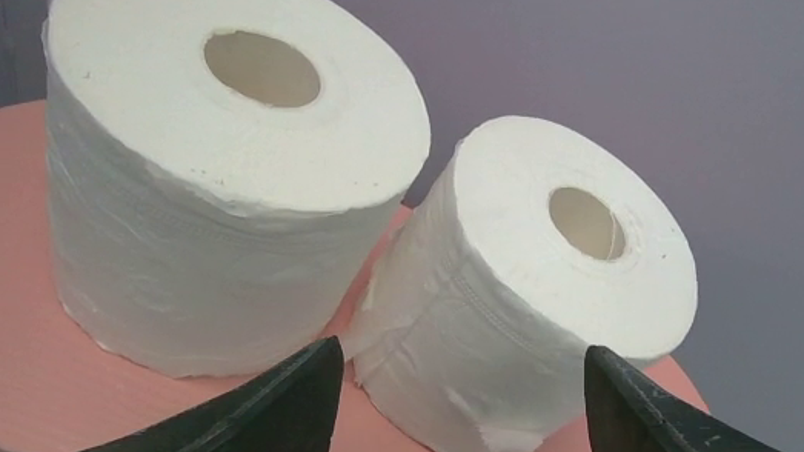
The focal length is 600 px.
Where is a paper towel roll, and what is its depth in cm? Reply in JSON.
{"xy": [239, 134], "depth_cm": 16.1}
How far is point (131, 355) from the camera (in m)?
0.209
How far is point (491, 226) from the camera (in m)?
0.193
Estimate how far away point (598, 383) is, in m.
0.132
